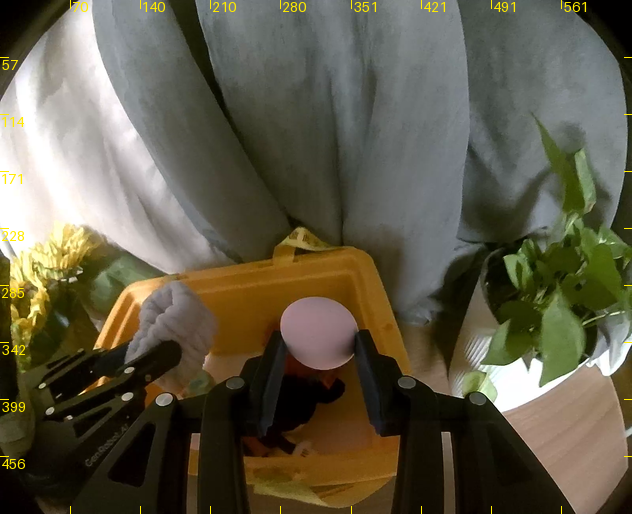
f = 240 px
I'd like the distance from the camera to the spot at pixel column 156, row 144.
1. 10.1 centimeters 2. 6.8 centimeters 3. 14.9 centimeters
3
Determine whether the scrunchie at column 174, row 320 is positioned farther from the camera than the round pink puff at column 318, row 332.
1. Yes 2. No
1
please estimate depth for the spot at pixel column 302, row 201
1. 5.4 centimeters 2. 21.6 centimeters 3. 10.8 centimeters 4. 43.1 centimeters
2
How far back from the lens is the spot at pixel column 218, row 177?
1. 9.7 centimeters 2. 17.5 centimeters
2
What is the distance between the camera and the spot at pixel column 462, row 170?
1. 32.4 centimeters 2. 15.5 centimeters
2
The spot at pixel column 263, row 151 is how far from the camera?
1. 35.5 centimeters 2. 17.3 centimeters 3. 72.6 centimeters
2
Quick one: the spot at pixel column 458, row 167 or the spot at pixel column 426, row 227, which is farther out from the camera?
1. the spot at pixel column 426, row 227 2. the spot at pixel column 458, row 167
1
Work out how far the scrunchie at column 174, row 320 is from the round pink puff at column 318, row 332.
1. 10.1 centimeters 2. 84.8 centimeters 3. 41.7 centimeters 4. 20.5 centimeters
1
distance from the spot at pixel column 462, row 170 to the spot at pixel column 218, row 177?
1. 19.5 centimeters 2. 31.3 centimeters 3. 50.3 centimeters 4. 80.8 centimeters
1
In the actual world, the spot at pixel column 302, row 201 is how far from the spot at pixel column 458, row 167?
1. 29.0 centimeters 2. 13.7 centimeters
2
